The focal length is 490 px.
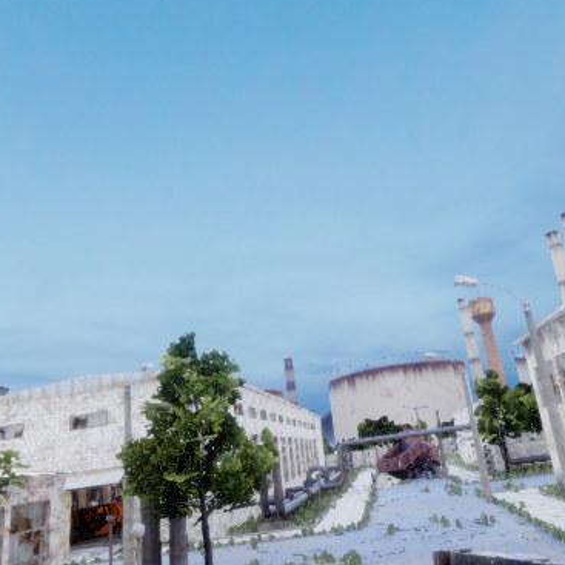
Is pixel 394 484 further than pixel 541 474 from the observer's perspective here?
Yes

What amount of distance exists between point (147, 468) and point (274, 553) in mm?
12673

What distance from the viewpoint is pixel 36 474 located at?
51.1 ft

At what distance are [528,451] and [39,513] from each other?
4896cm

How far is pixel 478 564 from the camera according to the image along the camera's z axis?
21.8 ft

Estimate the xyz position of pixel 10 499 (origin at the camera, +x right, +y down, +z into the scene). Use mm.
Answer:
(-7651, 6243, 14680)

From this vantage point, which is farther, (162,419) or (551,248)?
(551,248)

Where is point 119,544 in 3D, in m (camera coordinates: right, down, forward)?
(-10.95, 18.03, 34.38)

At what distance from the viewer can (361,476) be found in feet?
256

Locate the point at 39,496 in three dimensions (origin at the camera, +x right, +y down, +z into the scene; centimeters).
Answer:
(-739, 667, 1582)

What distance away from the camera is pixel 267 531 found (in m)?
31.9

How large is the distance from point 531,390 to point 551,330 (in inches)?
890

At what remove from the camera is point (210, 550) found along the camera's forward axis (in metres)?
16.4

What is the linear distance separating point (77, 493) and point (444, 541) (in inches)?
1576

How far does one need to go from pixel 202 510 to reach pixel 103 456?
22.3 meters

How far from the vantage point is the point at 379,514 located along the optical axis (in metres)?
32.6

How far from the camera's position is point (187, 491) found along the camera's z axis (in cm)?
1647

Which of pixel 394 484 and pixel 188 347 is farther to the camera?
pixel 394 484

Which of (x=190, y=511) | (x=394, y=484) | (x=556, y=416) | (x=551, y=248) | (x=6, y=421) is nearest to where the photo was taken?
(x=556, y=416)

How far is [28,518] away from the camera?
16692 mm

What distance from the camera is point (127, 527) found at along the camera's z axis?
2249 cm

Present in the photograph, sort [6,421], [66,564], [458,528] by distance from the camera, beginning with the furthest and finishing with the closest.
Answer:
[6,421] > [66,564] > [458,528]

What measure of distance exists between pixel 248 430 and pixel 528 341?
25171mm
